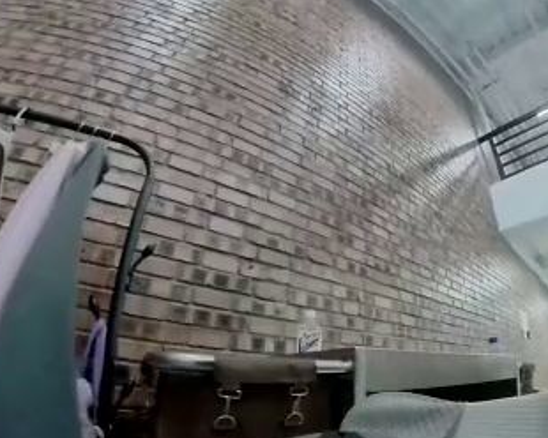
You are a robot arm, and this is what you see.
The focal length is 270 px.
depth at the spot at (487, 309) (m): 1.6
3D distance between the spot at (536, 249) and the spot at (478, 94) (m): 3.0
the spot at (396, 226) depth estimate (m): 1.4
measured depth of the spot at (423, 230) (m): 1.5
